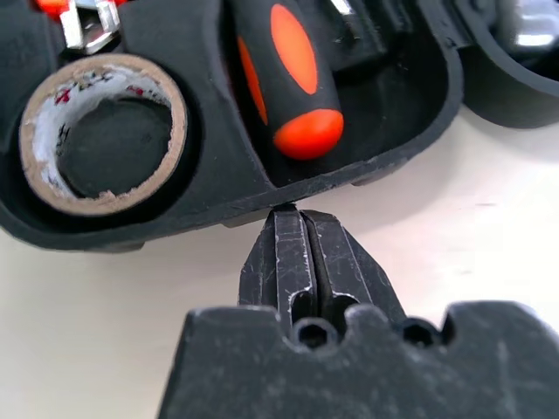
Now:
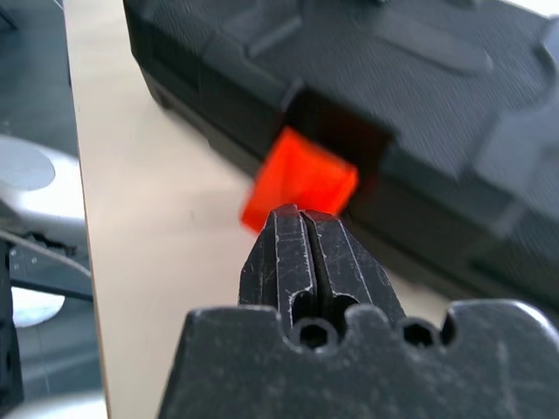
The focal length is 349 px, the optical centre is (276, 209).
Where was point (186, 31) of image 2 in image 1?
out of view
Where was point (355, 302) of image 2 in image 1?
on the gripper
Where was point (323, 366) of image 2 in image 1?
on the gripper
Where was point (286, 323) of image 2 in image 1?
on the gripper
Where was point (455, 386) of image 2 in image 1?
on the gripper
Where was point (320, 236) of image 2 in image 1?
on the gripper
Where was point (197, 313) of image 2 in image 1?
on the gripper
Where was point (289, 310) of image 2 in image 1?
on the gripper
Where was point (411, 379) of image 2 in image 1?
on the gripper
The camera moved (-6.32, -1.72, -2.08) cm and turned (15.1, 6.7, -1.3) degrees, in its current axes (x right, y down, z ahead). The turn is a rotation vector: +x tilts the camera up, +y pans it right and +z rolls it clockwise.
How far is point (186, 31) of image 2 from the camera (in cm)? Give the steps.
Same point in image 1: out of view, so can't triangulate
Estimated depth: about 13.8 cm
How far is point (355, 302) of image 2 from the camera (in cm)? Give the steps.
Same point in image 1: it moves with the camera, so can't triangulate
Estimated depth: about 6.2 cm
